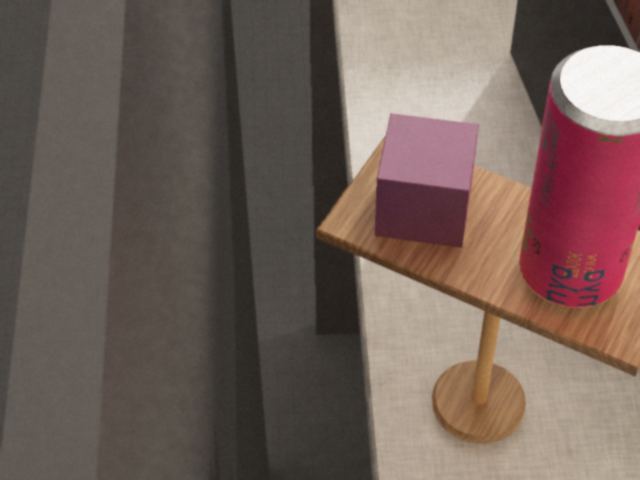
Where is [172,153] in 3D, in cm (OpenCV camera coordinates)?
(-5.4, -3.2, 48.9)

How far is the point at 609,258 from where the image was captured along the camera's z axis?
62.9 centimetres

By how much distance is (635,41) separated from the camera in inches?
33.61

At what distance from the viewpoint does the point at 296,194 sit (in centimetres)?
213.6

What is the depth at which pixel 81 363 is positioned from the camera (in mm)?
287

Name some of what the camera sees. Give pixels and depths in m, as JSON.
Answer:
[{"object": "block", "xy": [425, 180], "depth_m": 0.655}]

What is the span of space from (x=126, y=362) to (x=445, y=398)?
1.652 feet

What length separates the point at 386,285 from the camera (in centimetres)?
87.4

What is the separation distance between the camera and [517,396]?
81.1 centimetres

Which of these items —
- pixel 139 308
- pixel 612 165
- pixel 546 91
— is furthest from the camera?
pixel 546 91

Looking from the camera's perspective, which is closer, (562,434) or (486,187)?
(486,187)

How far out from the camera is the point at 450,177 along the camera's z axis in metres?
0.656

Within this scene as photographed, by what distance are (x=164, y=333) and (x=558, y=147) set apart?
0.756 ft

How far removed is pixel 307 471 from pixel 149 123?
146.0 centimetres

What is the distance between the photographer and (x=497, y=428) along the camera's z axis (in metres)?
0.797

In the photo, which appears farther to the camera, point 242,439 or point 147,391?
point 242,439

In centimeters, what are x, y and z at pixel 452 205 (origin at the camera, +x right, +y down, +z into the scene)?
(6.6, -1.7, 66.2)

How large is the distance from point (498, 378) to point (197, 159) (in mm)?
282
